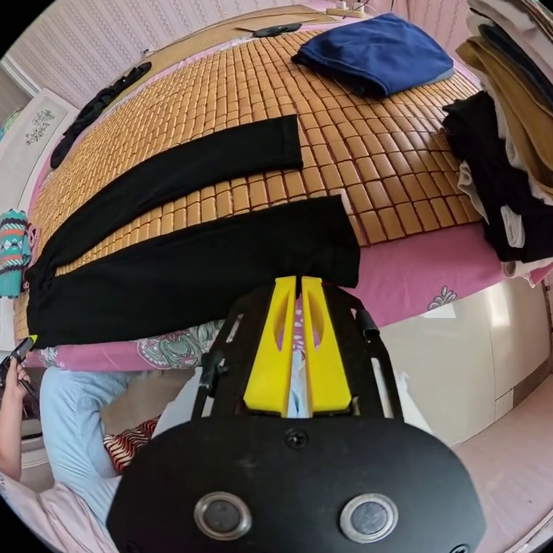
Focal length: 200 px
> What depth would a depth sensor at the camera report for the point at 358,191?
20.5 centimeters
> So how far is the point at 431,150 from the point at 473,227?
11.9 centimeters
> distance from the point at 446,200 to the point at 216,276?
27.8 centimeters
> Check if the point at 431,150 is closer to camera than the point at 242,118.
yes
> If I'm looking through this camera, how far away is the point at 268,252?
20.9 centimeters
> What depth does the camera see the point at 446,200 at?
17.5 centimeters
